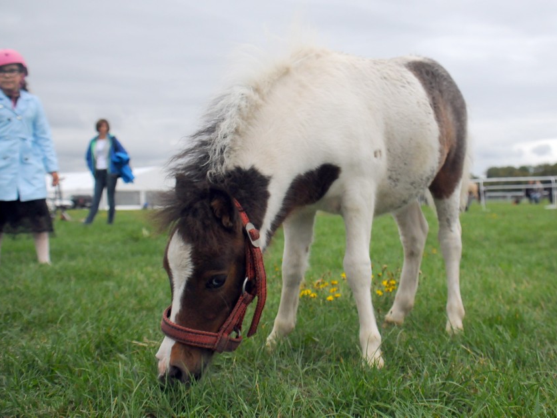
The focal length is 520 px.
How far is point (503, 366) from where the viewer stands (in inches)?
110

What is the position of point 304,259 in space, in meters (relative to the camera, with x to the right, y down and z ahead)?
(0.18, 0.35, 3.60)

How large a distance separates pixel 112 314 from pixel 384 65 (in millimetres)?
2642

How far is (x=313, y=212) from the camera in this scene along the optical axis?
11.6 feet

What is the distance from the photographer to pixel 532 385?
2.33 meters

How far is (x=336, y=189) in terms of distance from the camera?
9.89ft

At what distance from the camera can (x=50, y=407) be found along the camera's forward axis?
234 centimetres

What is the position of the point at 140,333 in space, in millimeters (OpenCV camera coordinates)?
(-904, 819, 3397)

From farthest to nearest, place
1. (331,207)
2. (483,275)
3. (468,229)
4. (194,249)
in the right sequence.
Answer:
(468,229), (483,275), (331,207), (194,249)

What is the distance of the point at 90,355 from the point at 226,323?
1.06 meters

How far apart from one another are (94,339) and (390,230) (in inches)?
301

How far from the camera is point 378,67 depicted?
11.7 feet

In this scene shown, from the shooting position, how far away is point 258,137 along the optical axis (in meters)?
2.73

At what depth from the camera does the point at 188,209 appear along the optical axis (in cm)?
243

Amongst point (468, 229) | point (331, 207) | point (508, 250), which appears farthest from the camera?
point (468, 229)

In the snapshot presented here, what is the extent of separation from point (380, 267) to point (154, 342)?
3630mm

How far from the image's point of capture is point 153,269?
5901 millimetres

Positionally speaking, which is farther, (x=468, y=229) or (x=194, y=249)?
(x=468, y=229)

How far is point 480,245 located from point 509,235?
132 cm

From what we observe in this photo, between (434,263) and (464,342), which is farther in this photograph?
(434,263)

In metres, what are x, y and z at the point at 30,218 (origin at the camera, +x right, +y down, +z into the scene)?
(-2.84, 0.11, 5.92)

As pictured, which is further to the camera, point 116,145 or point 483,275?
point 116,145

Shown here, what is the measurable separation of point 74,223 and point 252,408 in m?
11.6
